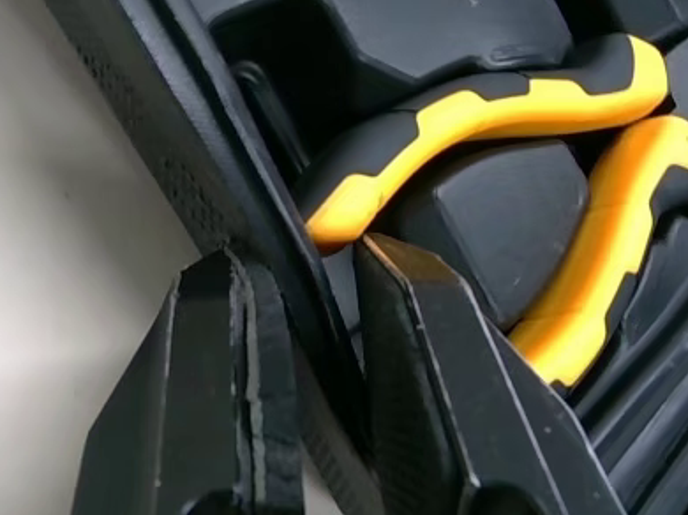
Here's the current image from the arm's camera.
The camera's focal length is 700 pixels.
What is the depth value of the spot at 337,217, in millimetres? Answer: Looks like 96mm.
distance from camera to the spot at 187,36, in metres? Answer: 0.081m.
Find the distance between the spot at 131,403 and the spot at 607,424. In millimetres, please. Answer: About 88mm.
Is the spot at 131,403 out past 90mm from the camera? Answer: Nope.
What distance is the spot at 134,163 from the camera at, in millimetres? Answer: Approximately 108mm.
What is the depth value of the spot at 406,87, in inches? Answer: I'd say 4.3in.
